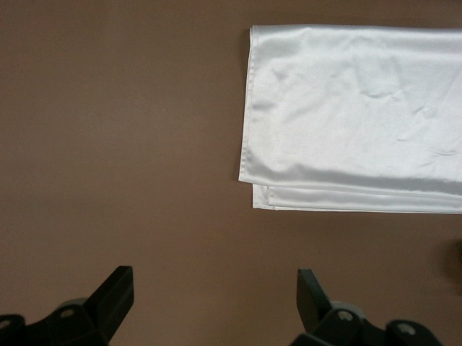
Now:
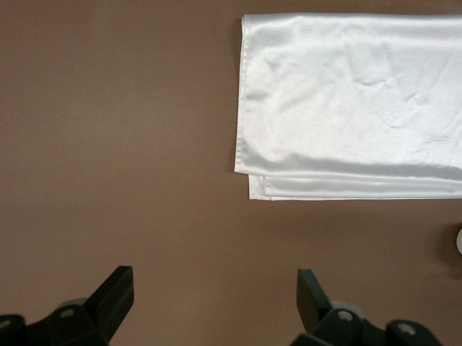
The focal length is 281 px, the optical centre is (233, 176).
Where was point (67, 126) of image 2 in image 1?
[76, 131]
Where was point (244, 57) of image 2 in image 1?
[251, 67]
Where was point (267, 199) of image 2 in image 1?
[270, 208]
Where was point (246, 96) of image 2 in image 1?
[252, 106]
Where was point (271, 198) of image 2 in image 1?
[274, 208]
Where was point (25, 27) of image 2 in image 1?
[39, 34]
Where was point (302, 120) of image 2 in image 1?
[307, 130]
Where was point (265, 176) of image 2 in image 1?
[269, 185]
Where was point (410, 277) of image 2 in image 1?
[412, 292]
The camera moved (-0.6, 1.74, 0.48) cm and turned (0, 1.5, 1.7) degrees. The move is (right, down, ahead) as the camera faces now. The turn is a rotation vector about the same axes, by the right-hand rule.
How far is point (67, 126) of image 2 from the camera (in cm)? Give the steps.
In image 1: (76, 131)
Lens distortion: small
Corrected for the turn = (76, 131) rotated by (0, -1.5, -1.7) degrees = (65, 135)
Disparity in y = 135 - 126 = 9 px, too small to triangulate
Depth by eye: about 56.2 cm
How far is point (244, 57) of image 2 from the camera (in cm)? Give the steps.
In image 1: (251, 67)
Lens distortion: small
Corrected for the turn = (251, 67) rotated by (0, -1.5, -1.7) degrees = (240, 67)
Disparity in y = 67 - 57 = 10 px
Pixels from centre = 67 - 176 = -109 px
Depth = (focal length * move down - pixels from centre * move ahead) / disparity = (281 * 1.74 - (-109) * 0.48) / 10 = (488.94 - (-52.32)) / 10 = 541.26 / 10 = 54.1 cm
